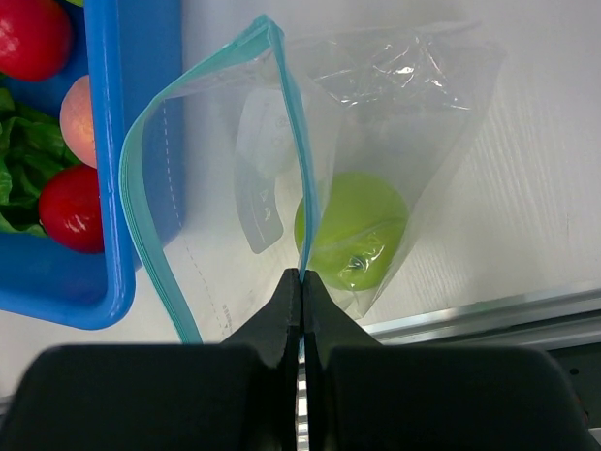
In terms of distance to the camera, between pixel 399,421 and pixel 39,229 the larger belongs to pixel 39,229.
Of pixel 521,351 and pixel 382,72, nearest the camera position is pixel 521,351.
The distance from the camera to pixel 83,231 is 30.5 cm.
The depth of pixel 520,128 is 27.2 cm.
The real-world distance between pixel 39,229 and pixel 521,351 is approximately 38.1 cm.
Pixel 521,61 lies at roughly 26.2 cm from the camera.
